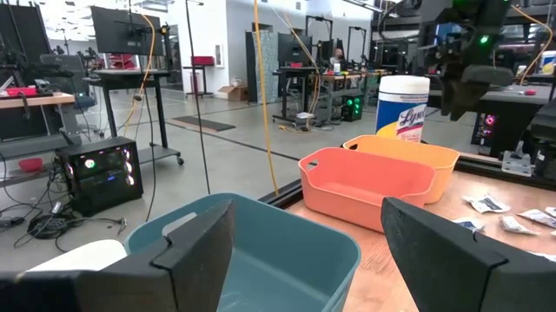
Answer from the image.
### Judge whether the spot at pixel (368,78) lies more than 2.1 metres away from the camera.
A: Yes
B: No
A

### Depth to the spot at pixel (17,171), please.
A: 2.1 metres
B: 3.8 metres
A

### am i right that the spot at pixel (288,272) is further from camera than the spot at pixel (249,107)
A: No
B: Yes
A

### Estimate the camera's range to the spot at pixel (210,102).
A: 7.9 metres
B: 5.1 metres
B

